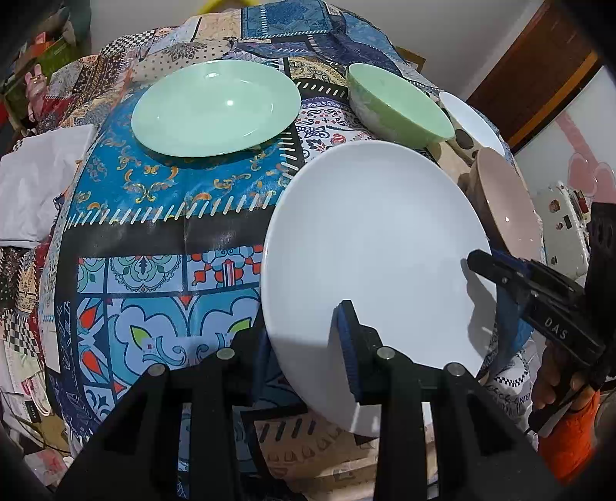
Using depth, how far is the patchwork tablecloth near (x=161, y=246) from the point at (x=190, y=224) in m? A rough figure will do. Write "none" for anything that's not in the picture.
=> 0.03 metres.
